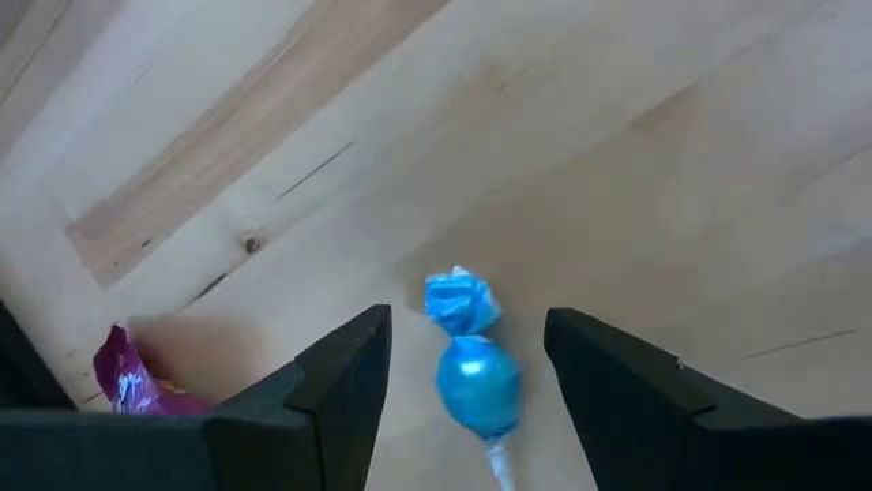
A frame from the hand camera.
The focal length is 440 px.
Counting items across the picture from one side, which side, right or left, should you count from for the light blue lollipop at <469, 371> to be counted after the purple candy at <130, 382>?
Answer:
left
If the camera were pointing due south, would the light blue lollipop at <469, 371> be east or west of the purple candy at <130, 382>?
Answer:
west
